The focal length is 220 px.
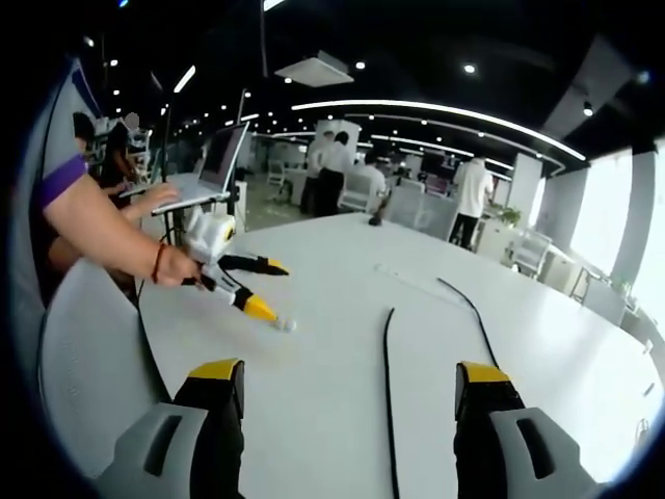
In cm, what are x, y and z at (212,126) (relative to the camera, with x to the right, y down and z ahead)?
(-291.2, -299.1, 363.6)

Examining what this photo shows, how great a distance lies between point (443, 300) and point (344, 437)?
1.398 feet

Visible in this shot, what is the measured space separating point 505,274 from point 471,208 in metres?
2.03

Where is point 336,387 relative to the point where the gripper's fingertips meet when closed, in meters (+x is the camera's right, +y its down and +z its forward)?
(-0.012, 0.114, 0.142)

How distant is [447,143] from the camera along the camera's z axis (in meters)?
4.69

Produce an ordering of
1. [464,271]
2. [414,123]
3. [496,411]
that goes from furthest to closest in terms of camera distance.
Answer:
1. [414,123]
2. [464,271]
3. [496,411]

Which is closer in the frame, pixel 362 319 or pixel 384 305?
pixel 362 319

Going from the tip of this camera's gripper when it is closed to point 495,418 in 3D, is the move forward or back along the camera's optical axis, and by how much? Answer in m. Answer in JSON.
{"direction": "back", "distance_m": 0.074}

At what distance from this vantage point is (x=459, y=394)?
83mm

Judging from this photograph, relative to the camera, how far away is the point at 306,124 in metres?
4.63

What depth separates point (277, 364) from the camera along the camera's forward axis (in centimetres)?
28.6

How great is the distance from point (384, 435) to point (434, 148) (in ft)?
19.75

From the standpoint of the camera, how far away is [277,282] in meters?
0.48

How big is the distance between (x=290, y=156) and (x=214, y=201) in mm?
4770

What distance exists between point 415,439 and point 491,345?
11.57 inches

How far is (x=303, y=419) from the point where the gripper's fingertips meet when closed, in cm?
16.6

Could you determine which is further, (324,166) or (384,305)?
(324,166)

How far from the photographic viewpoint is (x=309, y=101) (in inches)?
155.35

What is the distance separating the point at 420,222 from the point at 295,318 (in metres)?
1.03

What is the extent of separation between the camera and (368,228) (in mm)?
1024

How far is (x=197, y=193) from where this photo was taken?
22.81 inches

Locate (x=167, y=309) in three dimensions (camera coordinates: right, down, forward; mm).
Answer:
(-336, 96, 319)

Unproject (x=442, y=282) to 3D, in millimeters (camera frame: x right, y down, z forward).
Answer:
(304, 69, 621)

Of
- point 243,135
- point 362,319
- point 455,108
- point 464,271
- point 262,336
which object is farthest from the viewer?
point 455,108

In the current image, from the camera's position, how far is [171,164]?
329.3 centimetres

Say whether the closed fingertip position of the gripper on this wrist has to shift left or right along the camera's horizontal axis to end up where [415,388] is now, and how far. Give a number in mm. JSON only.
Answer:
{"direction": "right", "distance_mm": 105}
